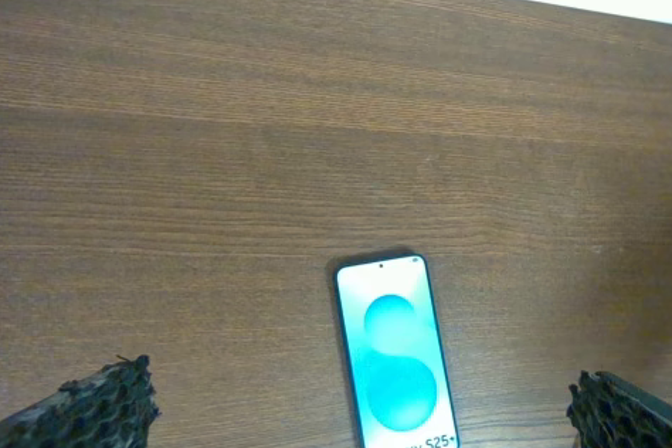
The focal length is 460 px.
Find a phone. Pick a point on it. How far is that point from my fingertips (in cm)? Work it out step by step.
Where the fingertips would meet: at (367, 392), depth ≈ 9.5 cm
Phone: at (386, 298), depth ≈ 35.6 cm
Forward = object depth - fingertip depth = 35.6 - 9.5 = 26.1 cm
Right of the fingertips ≈ 1.2 cm
Down from the fingertips ≈ 2.0 cm
Distance = sqrt(forward^2 + right^2 + down^2) = sqrt(26.1^2 + 1.2^2 + 2.0^2) = 26.2 cm
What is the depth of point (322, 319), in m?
0.35
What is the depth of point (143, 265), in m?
0.32
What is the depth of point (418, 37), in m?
0.41
